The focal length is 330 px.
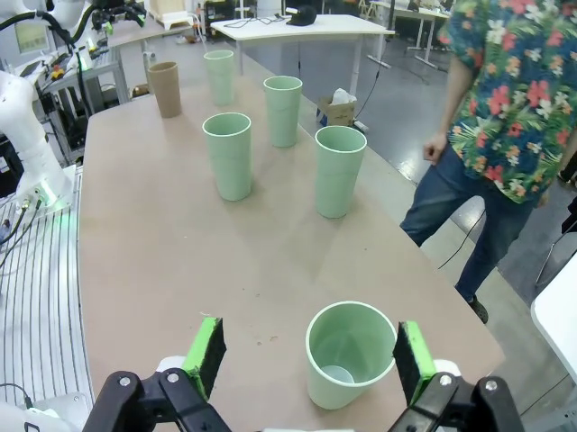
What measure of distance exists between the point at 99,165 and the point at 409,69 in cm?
426.5

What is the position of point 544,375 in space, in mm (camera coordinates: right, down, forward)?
(1315, 761, 1160)

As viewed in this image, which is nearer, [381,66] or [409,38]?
[381,66]

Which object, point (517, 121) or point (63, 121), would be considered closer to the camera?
point (517, 121)

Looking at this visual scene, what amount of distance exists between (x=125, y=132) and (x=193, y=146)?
26.3 cm

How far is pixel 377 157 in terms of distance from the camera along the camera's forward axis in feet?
7.641

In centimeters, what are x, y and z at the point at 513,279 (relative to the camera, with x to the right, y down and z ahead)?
(135.6, 31.1, 161.4)

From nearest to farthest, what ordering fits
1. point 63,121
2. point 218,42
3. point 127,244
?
point 127,244 < point 63,121 < point 218,42

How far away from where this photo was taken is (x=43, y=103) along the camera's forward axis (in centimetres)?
184.0

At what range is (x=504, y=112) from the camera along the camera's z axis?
643 mm

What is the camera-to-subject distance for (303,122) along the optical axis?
2.561 m

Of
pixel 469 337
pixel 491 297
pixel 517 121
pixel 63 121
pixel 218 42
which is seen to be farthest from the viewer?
pixel 218 42

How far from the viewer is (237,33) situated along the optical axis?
1683 mm

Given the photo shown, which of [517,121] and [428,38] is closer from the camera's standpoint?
[517,121]

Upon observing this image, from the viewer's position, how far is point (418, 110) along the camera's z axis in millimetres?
2961

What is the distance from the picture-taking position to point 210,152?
57.0 centimetres

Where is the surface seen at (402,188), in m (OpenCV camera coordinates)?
(0.772, -0.270, 2.102)

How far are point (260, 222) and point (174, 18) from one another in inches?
84.24

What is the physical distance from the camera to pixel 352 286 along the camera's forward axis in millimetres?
518

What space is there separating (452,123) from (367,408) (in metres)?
0.820

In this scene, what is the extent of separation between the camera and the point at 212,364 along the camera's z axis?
0.354 ft

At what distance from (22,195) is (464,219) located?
2337mm

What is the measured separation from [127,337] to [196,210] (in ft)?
0.953
